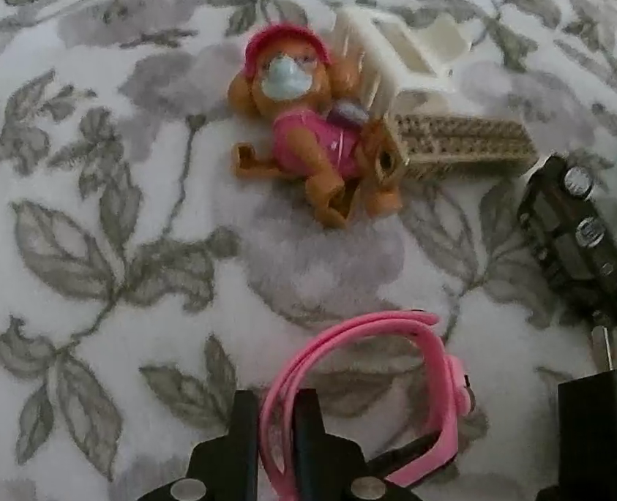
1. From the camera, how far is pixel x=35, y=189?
roughly 15.9 centimetres
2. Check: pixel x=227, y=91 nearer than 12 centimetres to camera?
no
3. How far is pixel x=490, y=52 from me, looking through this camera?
roughly 20.7 centimetres
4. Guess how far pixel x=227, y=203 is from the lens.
roughly 16.2 centimetres
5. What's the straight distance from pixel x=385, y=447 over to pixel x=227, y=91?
roughly 15.2 centimetres
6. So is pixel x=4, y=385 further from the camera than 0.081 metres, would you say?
yes
